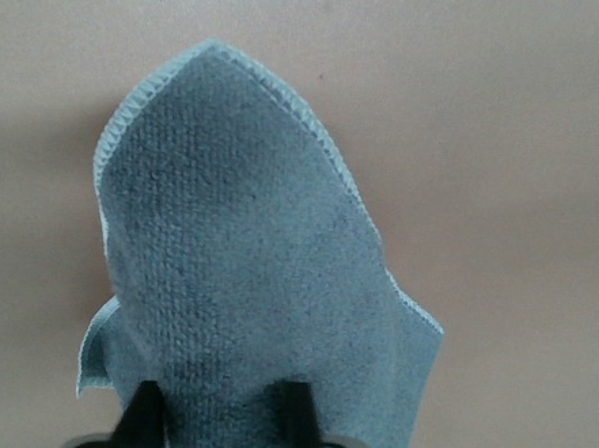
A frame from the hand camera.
> The spot at 527,50 closer than the spot at 11,31? (Y/N)
N.
> What depth does the camera see the cloth seen at 242,274 at in m? Number only.
0.14
> Depth estimate for the spot at 458,303, please. Report lengths in m. Number only.
0.32
> Verify: the spot at 594,444 has smaller depth from the camera than the spot at 355,192. (Y/N)
N.
> Compare the depth of the spot at 224,215 and the spot at 376,342; which is closer to the camera?
spot at 224,215
> The cloth seen at 242,274 and the spot at 527,50: distance in m? Number only.
0.21
> What distance separates the spot at 376,342 from the spot at 224,215 in m? Number only.
0.07
